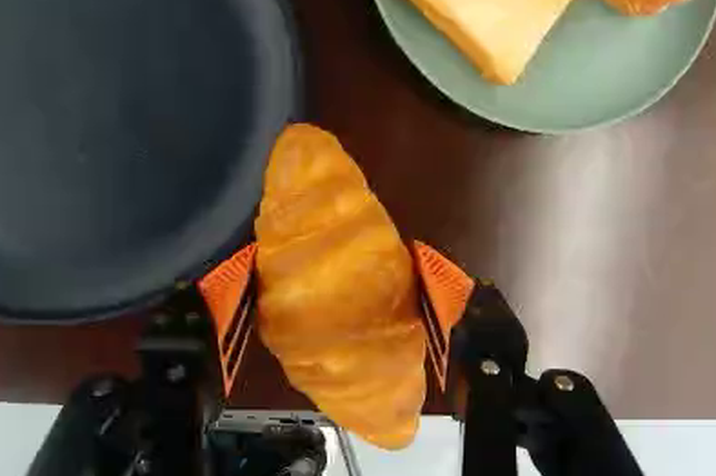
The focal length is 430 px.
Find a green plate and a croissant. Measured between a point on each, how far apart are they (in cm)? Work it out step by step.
Green plate: pixel (604, 64), depth ≈ 28.9 cm
Croissant: pixel (342, 331), depth ≈ 15.4 cm
Offset in the image plane ≈ 22.2 cm
Depth offset = 28.9 − 15.4 = 13.5 cm
Total distance = √(offset in the image plane² + depth offset²) = √(22.2² + 13.5²) = 26.0 cm
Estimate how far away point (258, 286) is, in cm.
16.1
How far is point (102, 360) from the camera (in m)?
0.251
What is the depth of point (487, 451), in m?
0.101
